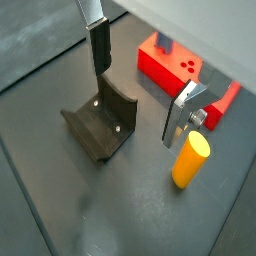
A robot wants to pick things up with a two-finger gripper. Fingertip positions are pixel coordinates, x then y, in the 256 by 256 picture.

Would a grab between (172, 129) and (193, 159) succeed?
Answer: No

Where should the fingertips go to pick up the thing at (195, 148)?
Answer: [[176, 143], [207, 171]]

